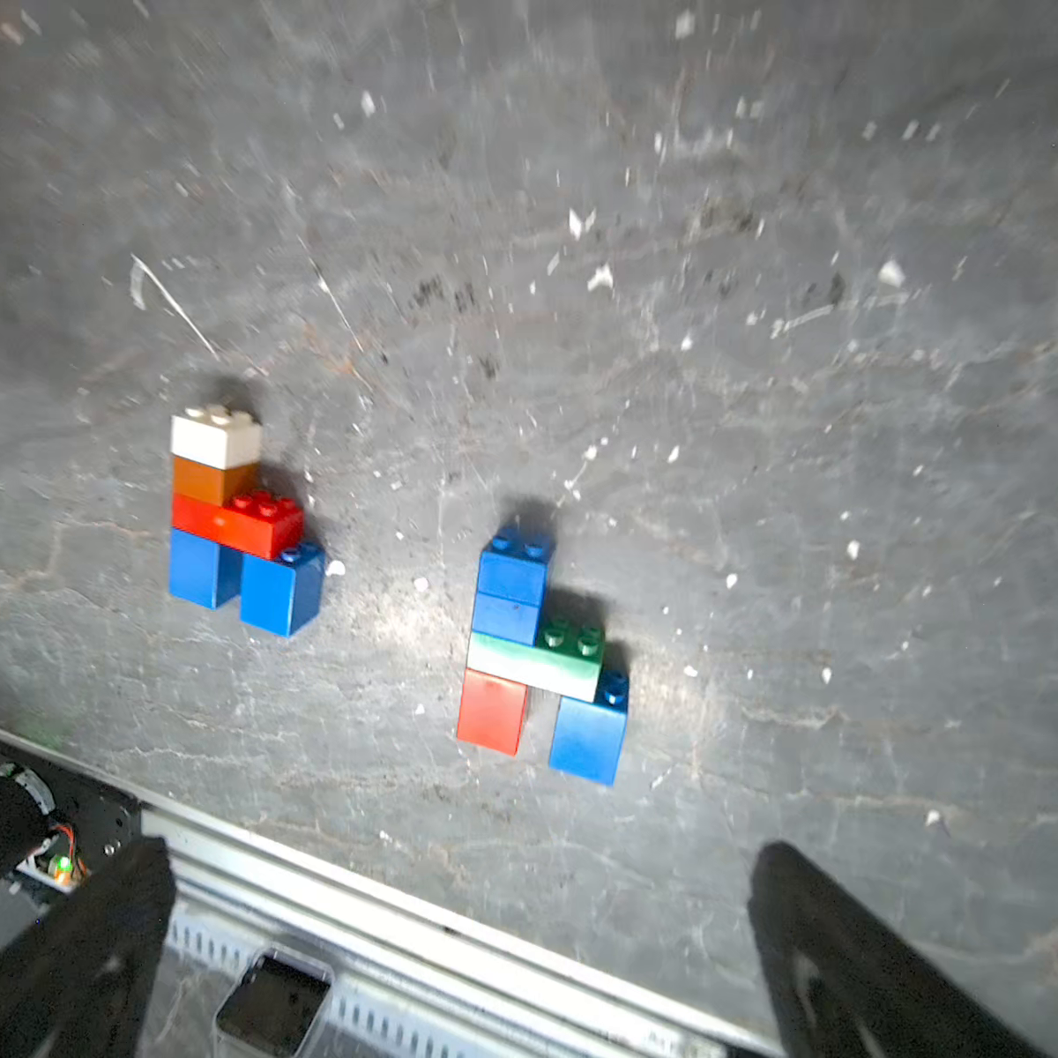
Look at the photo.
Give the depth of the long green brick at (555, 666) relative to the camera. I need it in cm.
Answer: around 28.0 cm
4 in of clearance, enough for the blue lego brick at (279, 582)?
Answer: yes
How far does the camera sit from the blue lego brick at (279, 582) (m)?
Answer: around 0.314 m
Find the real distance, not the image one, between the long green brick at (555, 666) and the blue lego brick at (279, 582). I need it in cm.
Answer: around 14.9 cm
